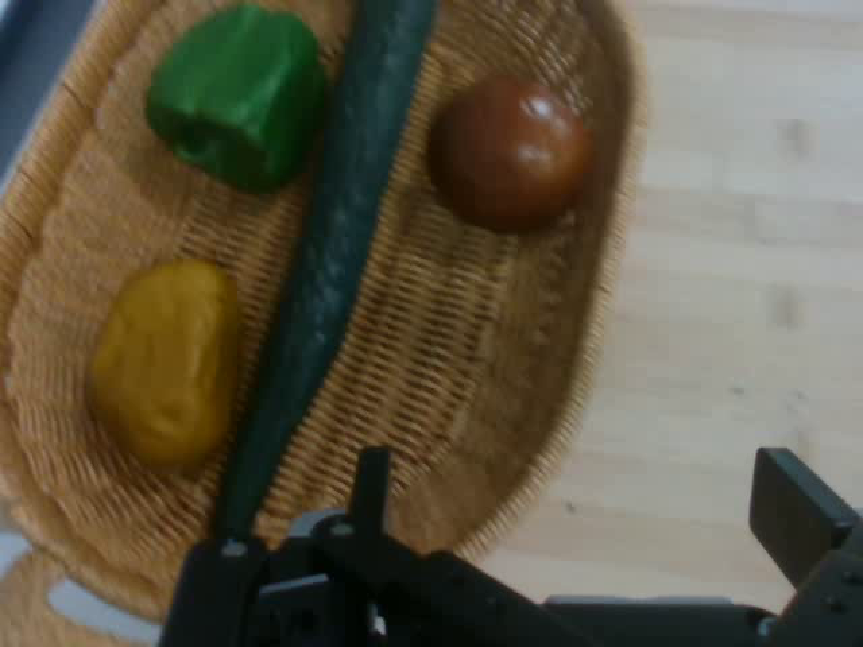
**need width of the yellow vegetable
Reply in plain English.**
My estimate is 65 mm.

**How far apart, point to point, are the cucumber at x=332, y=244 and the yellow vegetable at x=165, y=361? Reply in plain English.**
About 91 mm.

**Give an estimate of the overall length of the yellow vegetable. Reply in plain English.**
It's about 95 mm long.

